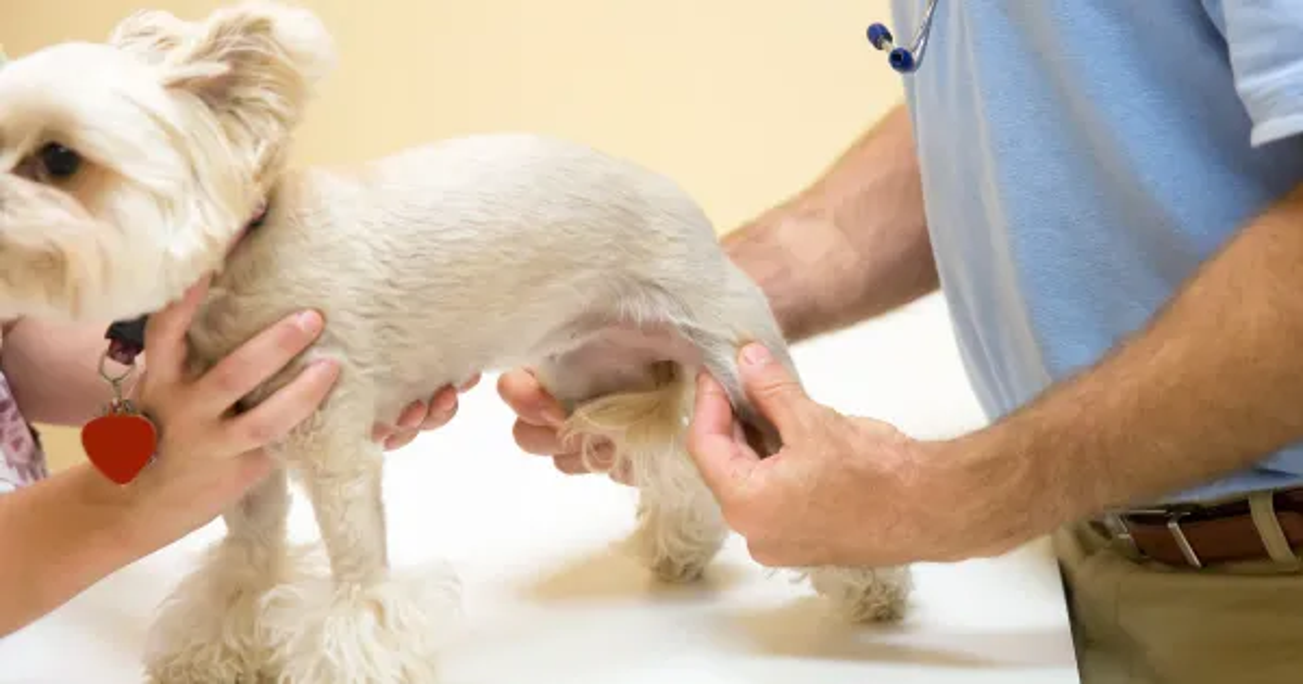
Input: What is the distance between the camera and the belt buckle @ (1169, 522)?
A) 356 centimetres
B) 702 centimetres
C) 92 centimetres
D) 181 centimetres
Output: C
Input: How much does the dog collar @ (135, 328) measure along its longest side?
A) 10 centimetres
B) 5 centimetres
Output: A
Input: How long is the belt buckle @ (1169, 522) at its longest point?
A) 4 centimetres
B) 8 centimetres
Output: A
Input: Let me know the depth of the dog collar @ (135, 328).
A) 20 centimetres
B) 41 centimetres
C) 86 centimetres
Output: C
